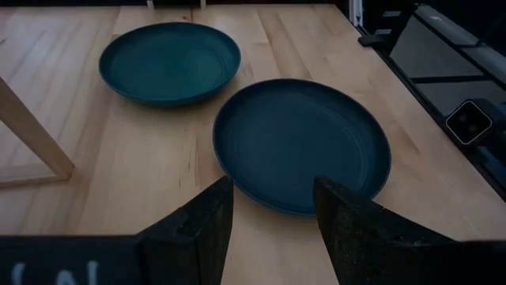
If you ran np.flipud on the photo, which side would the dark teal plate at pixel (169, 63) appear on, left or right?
Left.
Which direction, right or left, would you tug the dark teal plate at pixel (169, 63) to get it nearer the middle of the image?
Right.
